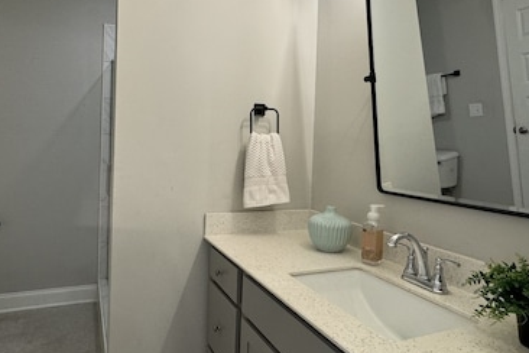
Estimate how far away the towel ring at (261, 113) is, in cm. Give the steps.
Edge pixels: (249, 118), (280, 118)
True size: about 14.6 cm
Size in pixels = 280 - 249 = 31 px
Focal length: about 350 px
Distance from the camera = focal length * true size / size in pixels = 350 * 14.6 / 31 = 164.8 cm
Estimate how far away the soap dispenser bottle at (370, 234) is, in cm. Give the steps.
Edge pixels: (372, 203), (372, 264)
True size: about 22.3 cm
Size in pixels = 264 - 203 = 61 px
Distance from the camera = focal length * true size / size in pixels = 350 * 22.3 / 61 = 128.0 cm
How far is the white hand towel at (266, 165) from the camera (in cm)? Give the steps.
Edge pixels: (266, 132), (266, 207)
True size: about 33.0 cm
Size in pixels = 207 - 132 = 75 px
Distance from the camera = focal length * true size / size in pixels = 350 * 33.0 / 75 = 154.0 cm
